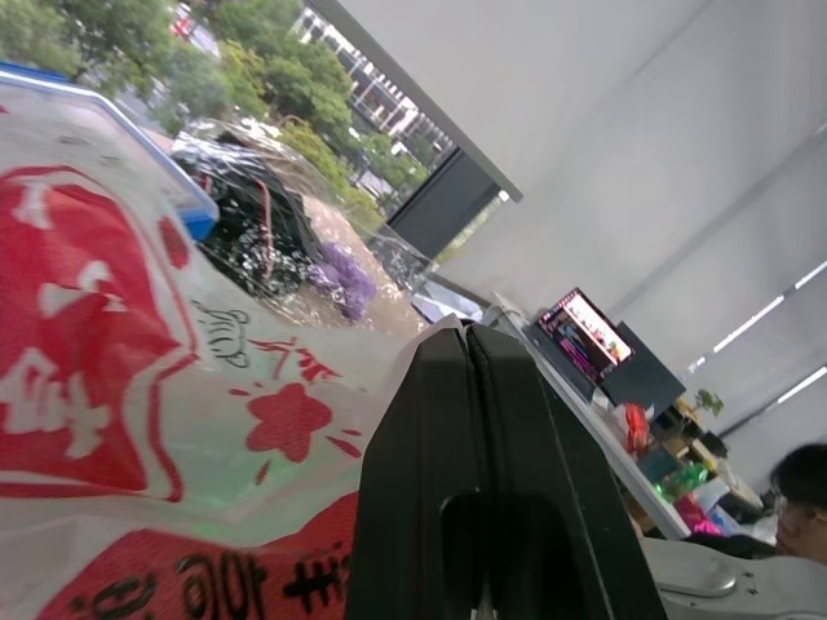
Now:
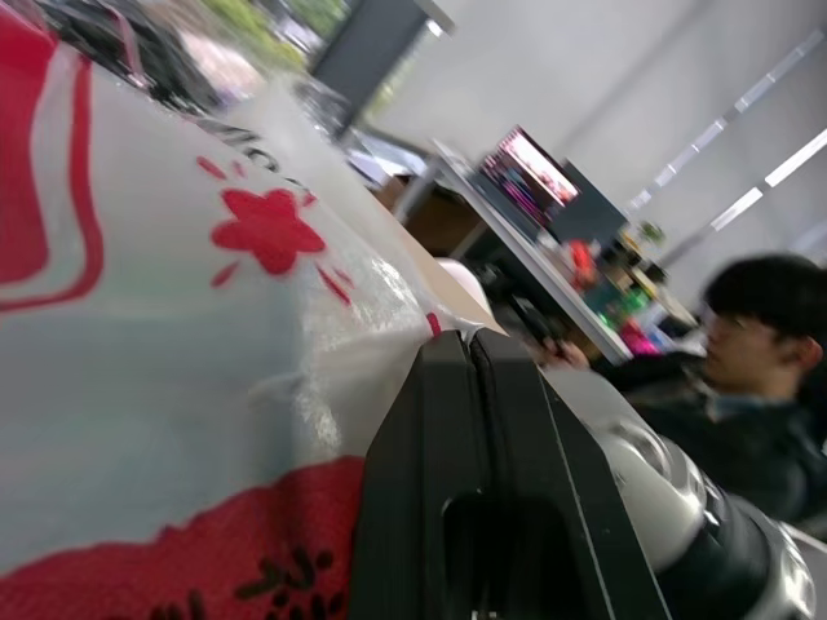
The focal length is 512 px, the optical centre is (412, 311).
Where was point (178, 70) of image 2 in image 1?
[299, 228]
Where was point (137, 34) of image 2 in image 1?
[273, 199]
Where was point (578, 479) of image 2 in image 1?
on the gripper
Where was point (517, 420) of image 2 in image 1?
on the gripper
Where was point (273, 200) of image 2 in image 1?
moved
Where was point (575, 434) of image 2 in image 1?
on the gripper
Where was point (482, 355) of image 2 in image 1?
on the gripper
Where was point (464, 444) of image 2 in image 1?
on the gripper
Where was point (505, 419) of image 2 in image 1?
on the gripper
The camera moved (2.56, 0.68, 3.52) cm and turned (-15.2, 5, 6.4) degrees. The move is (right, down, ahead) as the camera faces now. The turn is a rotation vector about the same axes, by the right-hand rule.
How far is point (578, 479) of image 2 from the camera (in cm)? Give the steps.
In image 1: it moves with the camera, so can't triangulate
Depth by eye ≈ 6.2 cm
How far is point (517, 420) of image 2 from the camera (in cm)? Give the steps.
In image 1: it moves with the camera, so can't triangulate
Depth by eye ≈ 6.7 cm
